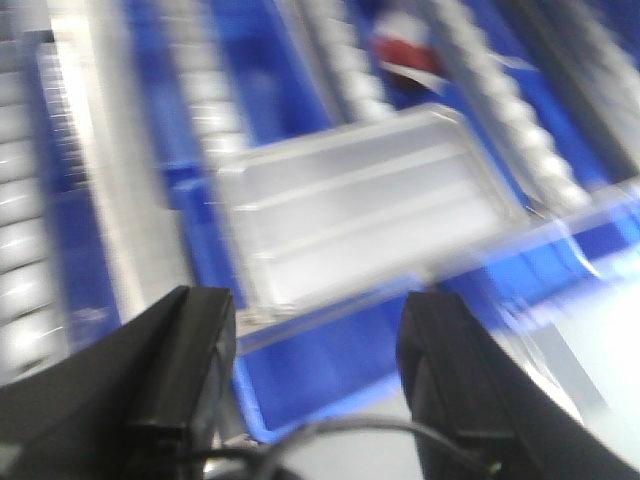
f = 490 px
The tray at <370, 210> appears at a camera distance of 367 millimetres.
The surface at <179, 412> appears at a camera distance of 83 millimetres.
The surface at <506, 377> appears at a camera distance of 89 millimetres.
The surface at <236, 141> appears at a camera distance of 421 millimetres.
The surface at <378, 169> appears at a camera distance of 389 millimetres.
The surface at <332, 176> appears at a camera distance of 376 millimetres.
